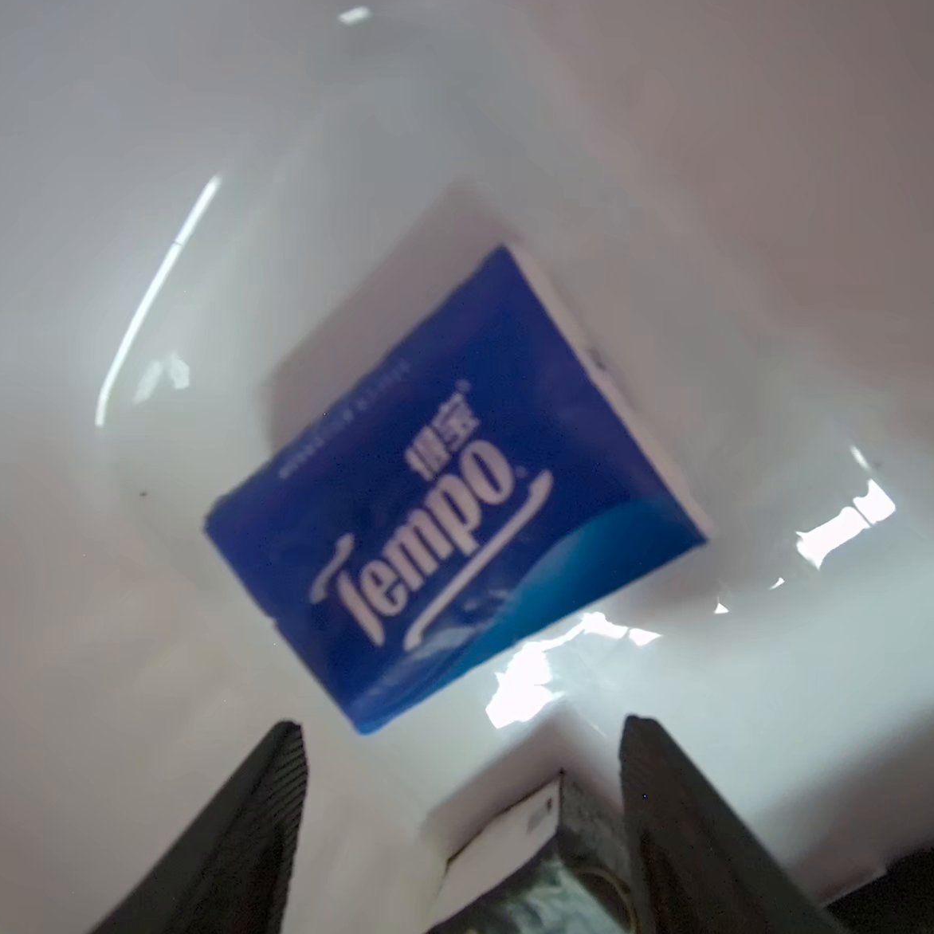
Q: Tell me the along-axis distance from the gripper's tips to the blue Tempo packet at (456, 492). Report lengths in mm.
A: The blue Tempo packet at (456, 492) is 12 mm ahead.
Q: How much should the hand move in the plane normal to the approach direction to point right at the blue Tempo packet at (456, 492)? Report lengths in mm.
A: The in-plane displacement from the gripper axis to the blue Tempo packet at (456, 492) amounts to 2 mm to the left and 43 mm up.
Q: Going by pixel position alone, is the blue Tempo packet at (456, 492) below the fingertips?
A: No.
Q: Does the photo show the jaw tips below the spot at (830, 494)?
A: Yes.
